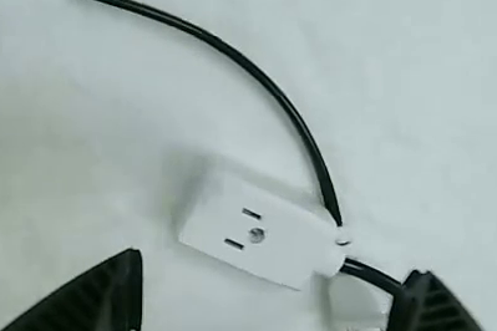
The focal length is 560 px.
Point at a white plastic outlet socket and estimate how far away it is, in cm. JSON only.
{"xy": [246, 220], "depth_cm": 18.7}
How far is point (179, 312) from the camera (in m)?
0.224
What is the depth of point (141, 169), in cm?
20.3
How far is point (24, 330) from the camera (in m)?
0.103
